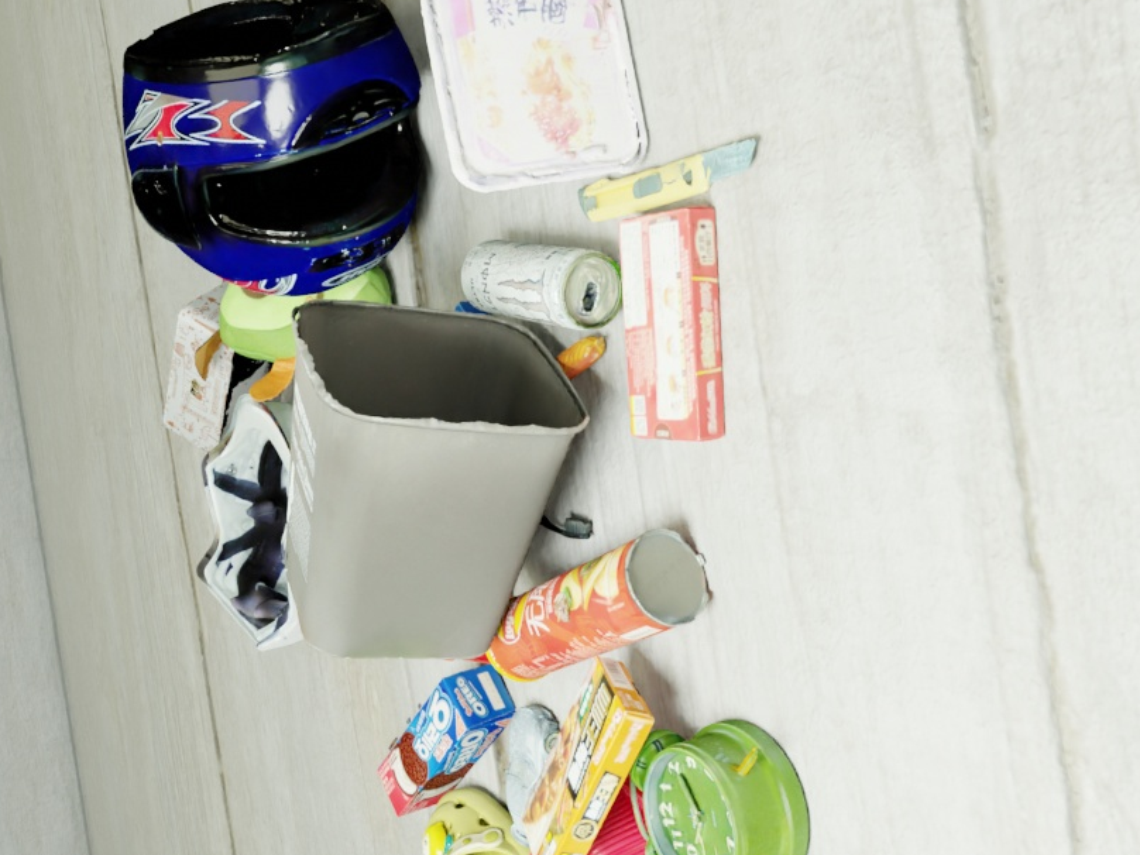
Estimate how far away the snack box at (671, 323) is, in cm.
87.5
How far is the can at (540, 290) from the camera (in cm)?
97.5
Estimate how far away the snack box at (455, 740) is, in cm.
121.6
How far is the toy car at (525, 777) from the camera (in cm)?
110.5
